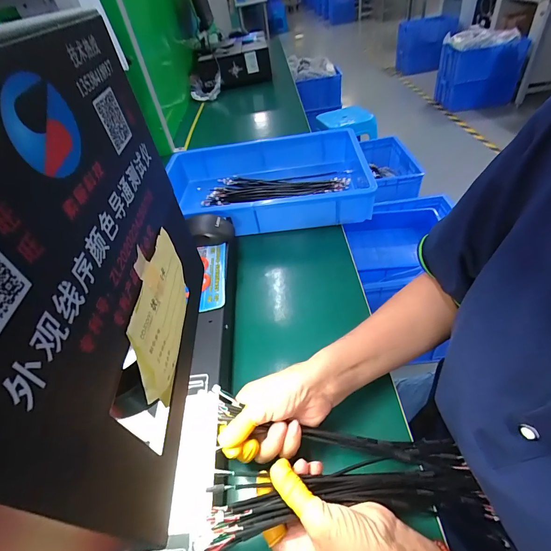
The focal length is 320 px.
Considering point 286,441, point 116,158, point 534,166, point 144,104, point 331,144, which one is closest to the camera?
point 116,158

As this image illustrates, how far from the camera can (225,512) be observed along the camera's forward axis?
0.813 feet

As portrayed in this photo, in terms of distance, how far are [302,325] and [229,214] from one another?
0.276 metres

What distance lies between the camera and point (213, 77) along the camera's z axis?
4.518 feet

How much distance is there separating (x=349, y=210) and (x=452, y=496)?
418 mm

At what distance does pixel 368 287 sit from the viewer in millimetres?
887

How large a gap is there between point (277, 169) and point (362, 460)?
63.8 centimetres

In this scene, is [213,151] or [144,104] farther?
[144,104]

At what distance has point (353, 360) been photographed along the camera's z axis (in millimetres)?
326

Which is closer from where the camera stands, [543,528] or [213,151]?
[543,528]

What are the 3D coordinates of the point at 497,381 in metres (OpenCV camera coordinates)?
(0.167, 0.080, 0.237)

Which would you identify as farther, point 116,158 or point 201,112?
point 201,112

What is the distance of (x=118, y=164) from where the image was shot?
134 millimetres

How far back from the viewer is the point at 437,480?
0.956 ft

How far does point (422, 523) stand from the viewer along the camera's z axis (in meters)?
0.280

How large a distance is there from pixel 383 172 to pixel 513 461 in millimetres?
1493

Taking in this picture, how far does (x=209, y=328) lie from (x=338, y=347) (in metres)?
0.162

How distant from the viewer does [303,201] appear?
53.4 centimetres

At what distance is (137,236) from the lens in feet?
0.462

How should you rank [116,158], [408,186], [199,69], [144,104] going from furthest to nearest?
1. [199,69]
2. [408,186]
3. [144,104]
4. [116,158]

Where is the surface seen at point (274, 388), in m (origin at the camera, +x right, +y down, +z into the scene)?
(-0.001, 0.107, 0.298)

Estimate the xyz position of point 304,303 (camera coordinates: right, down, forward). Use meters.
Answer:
(0.060, 0.057, 0.653)

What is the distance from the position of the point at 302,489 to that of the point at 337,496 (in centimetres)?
4.0
